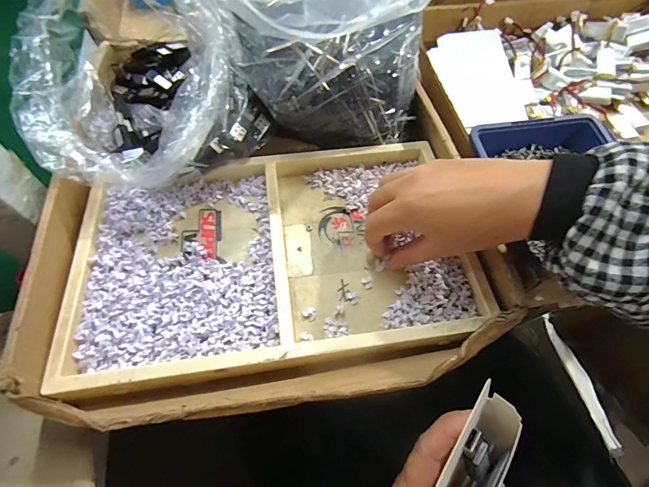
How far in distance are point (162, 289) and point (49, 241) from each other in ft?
0.282

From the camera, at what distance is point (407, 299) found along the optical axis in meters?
0.279

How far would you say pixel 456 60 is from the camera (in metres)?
0.417

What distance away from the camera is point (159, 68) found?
40.4 cm

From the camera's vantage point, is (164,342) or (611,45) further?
(611,45)

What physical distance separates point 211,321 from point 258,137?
0.586 ft

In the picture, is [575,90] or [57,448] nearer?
[57,448]

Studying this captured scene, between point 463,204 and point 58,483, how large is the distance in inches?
12.40

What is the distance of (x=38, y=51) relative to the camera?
0.910 feet

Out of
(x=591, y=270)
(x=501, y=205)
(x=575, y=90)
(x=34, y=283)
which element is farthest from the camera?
(x=575, y=90)

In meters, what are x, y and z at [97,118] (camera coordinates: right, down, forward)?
(-0.223, -0.123, 0.336)

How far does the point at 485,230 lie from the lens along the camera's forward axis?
217 millimetres

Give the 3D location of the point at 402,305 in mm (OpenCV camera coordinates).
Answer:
(63, 50, 276)

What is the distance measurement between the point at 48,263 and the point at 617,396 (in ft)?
3.700

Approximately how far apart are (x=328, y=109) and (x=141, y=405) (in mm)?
280

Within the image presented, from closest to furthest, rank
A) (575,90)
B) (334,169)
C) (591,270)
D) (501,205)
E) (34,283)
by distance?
(591,270)
(501,205)
(34,283)
(334,169)
(575,90)

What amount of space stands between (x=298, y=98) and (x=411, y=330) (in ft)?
0.696

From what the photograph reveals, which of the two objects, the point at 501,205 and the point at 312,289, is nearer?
the point at 501,205

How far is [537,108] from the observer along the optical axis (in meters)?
0.382

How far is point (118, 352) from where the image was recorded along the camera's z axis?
0.246 m

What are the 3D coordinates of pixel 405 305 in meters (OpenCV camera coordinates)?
(0.066, 0.050, 0.277)

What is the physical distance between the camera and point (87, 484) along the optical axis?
0.224 meters

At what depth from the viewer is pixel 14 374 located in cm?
20.1
